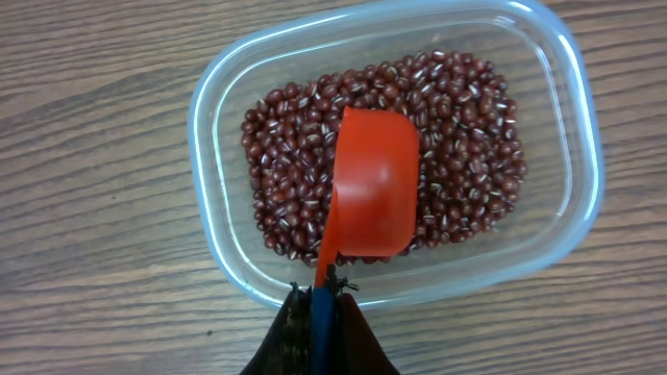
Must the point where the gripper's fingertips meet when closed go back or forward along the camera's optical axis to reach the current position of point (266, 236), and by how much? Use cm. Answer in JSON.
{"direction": "forward", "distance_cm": 6.9}

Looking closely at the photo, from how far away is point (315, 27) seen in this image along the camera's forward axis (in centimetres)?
19.9

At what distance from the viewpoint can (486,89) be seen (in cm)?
15.7

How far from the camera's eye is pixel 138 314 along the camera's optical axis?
20.5 centimetres

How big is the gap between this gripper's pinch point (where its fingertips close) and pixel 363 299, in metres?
0.112

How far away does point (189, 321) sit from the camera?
205 millimetres

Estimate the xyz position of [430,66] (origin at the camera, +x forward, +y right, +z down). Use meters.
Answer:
(0.160, 0.048, -0.057)

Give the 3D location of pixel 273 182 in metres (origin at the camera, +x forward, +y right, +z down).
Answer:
(0.163, -0.027, -0.001)

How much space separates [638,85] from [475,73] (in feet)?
0.408

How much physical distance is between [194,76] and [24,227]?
0.461 ft

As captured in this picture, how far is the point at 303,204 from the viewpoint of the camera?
0.160m

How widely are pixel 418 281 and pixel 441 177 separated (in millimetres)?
74

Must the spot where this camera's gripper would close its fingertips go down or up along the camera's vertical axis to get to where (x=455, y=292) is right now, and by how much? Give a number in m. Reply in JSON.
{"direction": "down", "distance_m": 0.029}

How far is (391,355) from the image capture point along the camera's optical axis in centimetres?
20.2

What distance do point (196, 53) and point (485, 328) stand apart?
0.791 ft

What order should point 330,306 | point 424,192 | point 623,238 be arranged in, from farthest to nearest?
point 623,238 → point 424,192 → point 330,306

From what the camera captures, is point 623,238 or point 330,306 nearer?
point 330,306

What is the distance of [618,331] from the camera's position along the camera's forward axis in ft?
0.655

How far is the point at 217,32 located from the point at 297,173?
0.372 ft

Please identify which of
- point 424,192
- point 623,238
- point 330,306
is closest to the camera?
point 330,306

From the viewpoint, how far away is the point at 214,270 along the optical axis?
0.671 feet

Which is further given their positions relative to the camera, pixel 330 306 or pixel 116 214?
pixel 116 214

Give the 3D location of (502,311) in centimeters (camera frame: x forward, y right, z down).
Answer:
(20.1, 10.3, 7.6)

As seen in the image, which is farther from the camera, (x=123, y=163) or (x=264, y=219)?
(x=123, y=163)

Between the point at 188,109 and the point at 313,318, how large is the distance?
0.173 metres

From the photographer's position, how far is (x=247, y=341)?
20.4cm

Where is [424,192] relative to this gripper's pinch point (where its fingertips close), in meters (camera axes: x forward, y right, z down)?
(0.066, 0.045, -0.032)
